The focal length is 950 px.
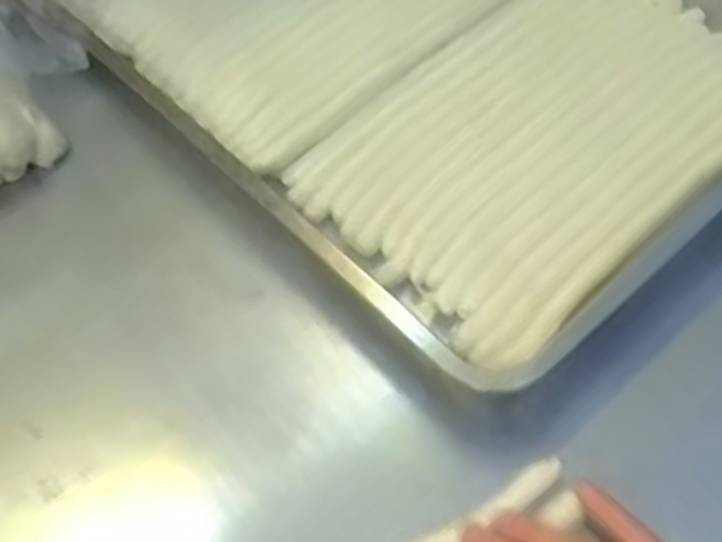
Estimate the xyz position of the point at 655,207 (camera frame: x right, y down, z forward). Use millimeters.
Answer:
(195, -42, 615)

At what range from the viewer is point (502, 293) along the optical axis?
596 mm

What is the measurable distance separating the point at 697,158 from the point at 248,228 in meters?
0.309

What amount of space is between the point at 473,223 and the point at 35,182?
12.80 inches

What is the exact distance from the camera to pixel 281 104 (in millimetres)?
700

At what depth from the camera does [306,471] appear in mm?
558

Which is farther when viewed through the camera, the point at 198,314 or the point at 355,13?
the point at 355,13

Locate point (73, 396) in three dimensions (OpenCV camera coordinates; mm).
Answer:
(-175, 78, 602)

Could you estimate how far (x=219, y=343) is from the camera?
0.615 metres

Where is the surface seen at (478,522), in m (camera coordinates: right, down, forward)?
(0.064, 0.137, 0.511)

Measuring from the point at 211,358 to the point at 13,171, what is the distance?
0.215 meters

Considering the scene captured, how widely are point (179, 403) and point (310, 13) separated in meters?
0.331

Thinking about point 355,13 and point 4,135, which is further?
point 355,13

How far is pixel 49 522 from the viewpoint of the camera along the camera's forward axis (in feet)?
1.821

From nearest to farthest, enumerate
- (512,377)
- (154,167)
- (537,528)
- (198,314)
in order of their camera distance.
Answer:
(537,528) < (512,377) < (198,314) < (154,167)

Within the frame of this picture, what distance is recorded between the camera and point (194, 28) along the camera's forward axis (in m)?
0.749

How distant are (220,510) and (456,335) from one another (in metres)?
0.172

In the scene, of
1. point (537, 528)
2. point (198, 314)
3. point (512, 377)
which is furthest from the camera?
point (198, 314)

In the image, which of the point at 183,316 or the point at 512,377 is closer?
the point at 512,377

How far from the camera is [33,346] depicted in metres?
0.627

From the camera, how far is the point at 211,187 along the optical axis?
0.687 m

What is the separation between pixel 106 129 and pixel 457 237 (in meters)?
0.290

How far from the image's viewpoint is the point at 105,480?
0.568m
